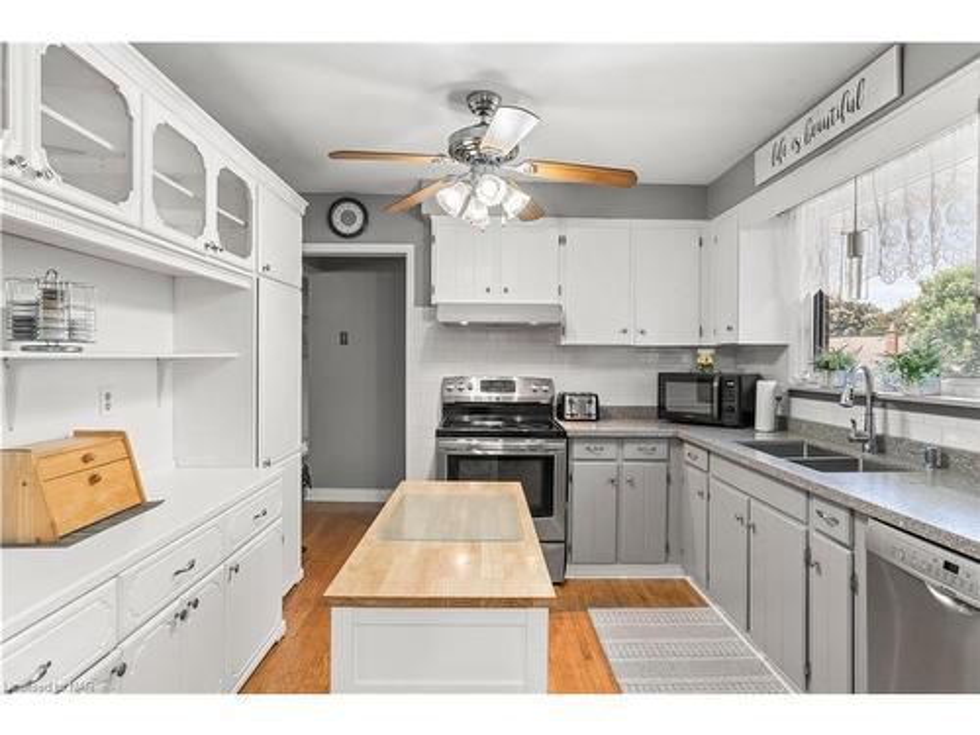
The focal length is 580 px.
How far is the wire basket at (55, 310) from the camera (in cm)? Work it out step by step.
Endpoints: (3, 309), (95, 309)
True size ≈ 26.2 cm
Size in the image = 95 - 3 = 92 px
Depth = focal length * true size / size in the image = 580 * 26.2 / 92 = 165.2 cm
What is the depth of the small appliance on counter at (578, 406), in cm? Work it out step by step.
Endpoints: (556, 406), (599, 406)
True size ≈ 30.6 cm
Size in the image = 599 - 556 = 43 px
Depth = focal length * true size / size in the image = 580 * 30.6 / 43 = 412.7 cm
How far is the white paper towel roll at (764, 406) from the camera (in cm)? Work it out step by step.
Endpoints: (767, 379), (765, 432)
True size ≈ 30.7 cm
Size in the image = sqrt((767 - 765)^2 + (432 - 379)^2) = 53 px
Depth = focal length * true size / size in the image = 580 * 30.7 / 53 = 336.0 cm
